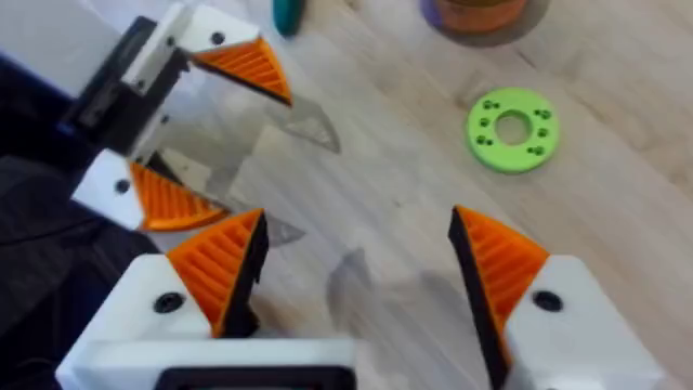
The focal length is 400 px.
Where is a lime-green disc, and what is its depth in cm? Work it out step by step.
Location: (511, 158)
Edges: (467, 130), (559, 130)
Size in pixels = 559 − 467 = 92 px
Real size ≈ 8.8 cm
Distance from the camera = focal length × real size ÷ size in pixels = 400 × 8.8 ÷ 92 = 38.3 cm
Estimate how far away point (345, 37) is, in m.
0.457
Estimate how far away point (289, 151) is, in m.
0.452
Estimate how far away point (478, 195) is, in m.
0.413
